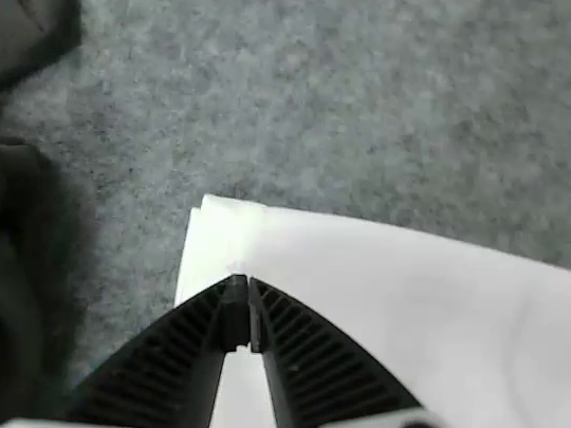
Relative to the camera, is pixel (244, 382) farther off than pixel (215, 319)? Answer: yes
I want to know how far pixel (13, 6) is from the camera. (in centimeters) Tell me briefly. Answer: 12.7 cm.
How much extra distance from the camera does pixel (164, 116) have compared with pixel (62, 427)? (in centimeters) Tell me briefly. Answer: 7.1 cm farther.
In this picture, how far from the camera is pixel (562, 90)? (in centimeters) Tell me briefly. Answer: Somewhere near 15.2 cm.
